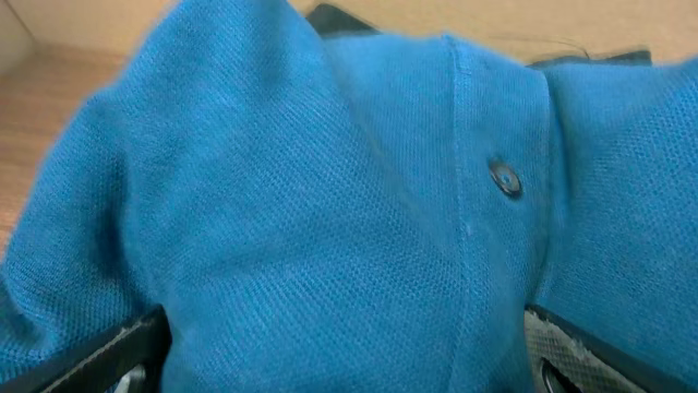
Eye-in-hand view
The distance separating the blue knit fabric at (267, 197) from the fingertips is 0.041 m.
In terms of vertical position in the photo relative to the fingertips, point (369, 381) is further down.
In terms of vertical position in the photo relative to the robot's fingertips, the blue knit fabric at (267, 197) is further up.
